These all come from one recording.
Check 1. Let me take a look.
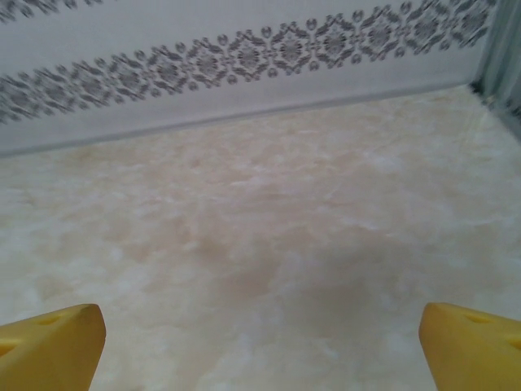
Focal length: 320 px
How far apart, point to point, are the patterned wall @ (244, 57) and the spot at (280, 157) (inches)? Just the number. 6.5
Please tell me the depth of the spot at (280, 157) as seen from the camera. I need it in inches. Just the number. 15.5
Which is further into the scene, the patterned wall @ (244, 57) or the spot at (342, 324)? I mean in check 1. patterned wall @ (244, 57)
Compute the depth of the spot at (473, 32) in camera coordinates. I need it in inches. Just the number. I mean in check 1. 16.7
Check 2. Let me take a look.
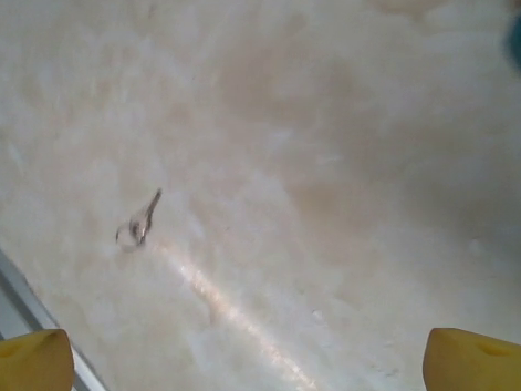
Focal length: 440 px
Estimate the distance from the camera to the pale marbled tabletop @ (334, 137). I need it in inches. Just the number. 8.9
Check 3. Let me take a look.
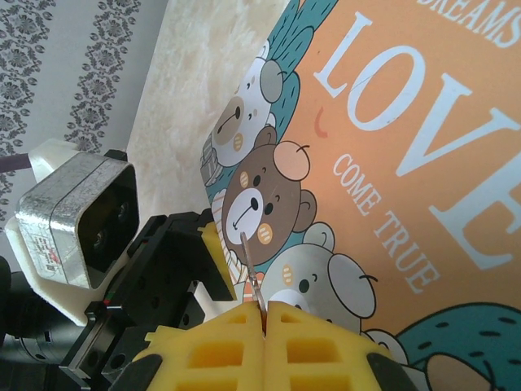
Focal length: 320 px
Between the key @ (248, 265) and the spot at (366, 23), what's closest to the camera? spot at (366, 23)
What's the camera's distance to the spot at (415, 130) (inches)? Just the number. 3.2
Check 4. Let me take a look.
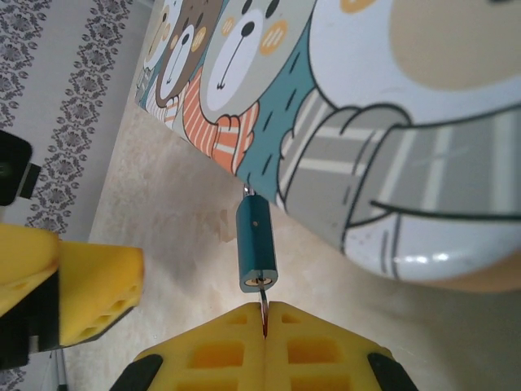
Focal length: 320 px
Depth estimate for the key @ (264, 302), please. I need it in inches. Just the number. 3.4
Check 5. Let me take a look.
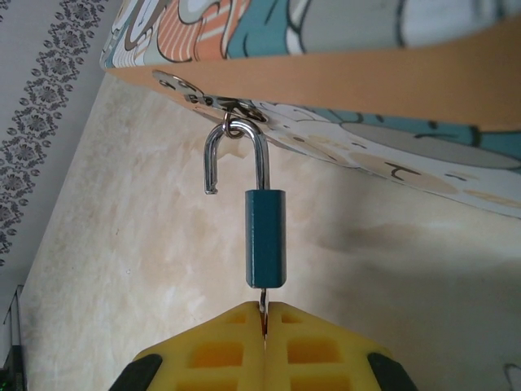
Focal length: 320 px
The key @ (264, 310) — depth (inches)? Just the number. 3.4
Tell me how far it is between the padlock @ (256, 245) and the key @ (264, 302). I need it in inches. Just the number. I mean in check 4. 0.6
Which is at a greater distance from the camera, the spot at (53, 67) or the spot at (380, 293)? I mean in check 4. spot at (53, 67)
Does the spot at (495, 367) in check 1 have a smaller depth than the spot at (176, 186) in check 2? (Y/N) Y
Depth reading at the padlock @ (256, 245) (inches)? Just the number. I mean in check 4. 3.7
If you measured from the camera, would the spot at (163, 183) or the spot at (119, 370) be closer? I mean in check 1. spot at (119, 370)
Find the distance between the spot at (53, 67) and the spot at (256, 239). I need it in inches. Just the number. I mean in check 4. 28.3
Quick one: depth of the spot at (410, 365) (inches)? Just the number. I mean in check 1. 8.6
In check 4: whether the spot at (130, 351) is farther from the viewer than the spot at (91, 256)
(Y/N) Y
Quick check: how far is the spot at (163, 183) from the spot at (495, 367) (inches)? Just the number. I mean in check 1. 14.8
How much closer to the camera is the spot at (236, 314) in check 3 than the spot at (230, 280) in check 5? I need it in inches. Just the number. 2.5
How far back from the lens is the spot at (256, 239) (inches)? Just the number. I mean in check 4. 3.7
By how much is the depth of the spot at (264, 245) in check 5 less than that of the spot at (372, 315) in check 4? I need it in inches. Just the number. 1.1
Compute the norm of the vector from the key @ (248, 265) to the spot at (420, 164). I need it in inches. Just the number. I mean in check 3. 2.8
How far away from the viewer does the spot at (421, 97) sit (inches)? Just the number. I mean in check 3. 3.2
